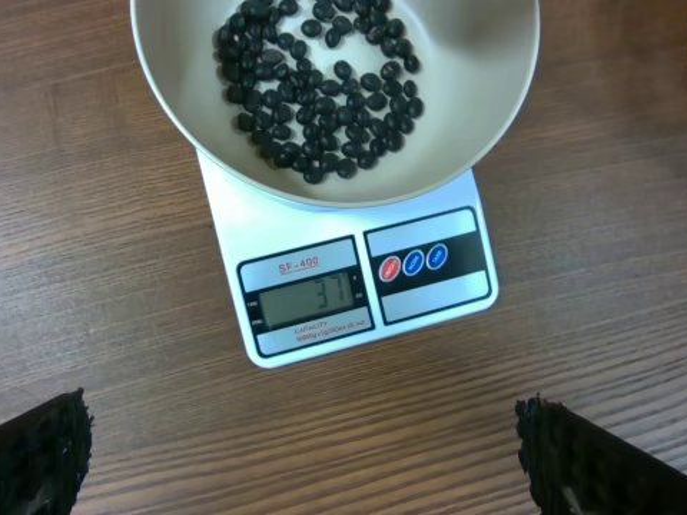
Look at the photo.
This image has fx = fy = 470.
Compare the scale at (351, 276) and the white bowl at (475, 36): which is nearer the fingertips?
[A] the scale
[B] the white bowl
=> [A]
